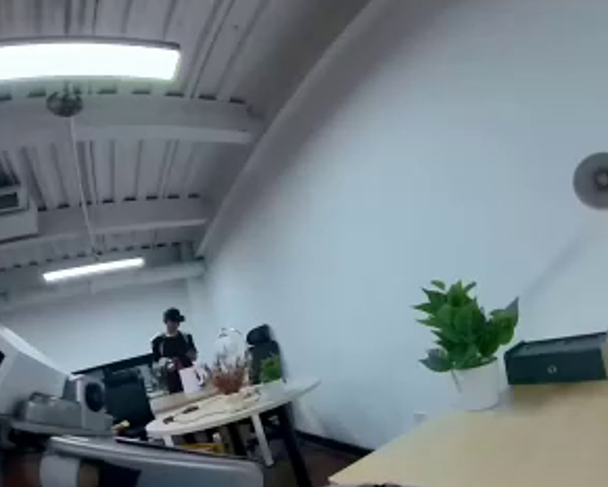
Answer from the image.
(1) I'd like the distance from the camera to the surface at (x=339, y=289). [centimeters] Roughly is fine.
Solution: 191 centimeters
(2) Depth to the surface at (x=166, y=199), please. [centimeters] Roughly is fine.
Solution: 369 centimeters
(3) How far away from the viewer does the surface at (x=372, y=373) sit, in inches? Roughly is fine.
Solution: 67 inches
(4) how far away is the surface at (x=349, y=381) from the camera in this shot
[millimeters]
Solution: 1890 millimeters
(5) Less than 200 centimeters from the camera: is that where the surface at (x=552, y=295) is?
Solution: yep
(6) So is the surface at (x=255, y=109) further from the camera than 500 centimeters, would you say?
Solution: nope
